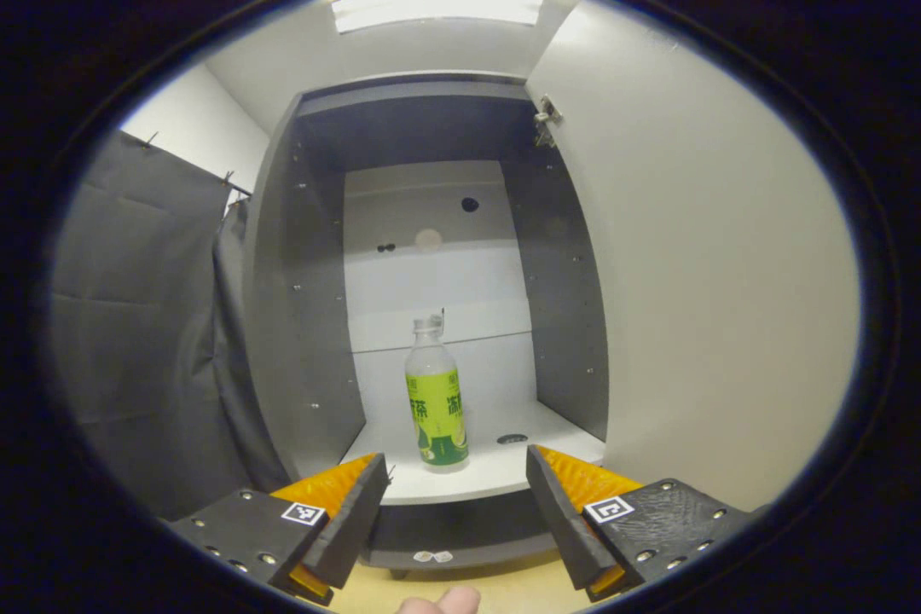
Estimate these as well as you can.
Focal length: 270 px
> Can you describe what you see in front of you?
I see an open cabinet with dark side panels and a pale back, with its door swung open to the right. A clear bottle with a green label stands on the white bottom shelf, and a dark curtain hangs to the left. My two gripper fingers, with black and orange parts, are in the foreground, and a bit of someone's hand shows at the bottom edge.
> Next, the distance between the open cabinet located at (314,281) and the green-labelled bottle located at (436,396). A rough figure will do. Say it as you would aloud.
Twenty-six centimetres.
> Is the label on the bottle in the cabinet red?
No, it's green and yellow-green.
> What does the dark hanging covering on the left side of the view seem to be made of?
It seems to be made of fabric.
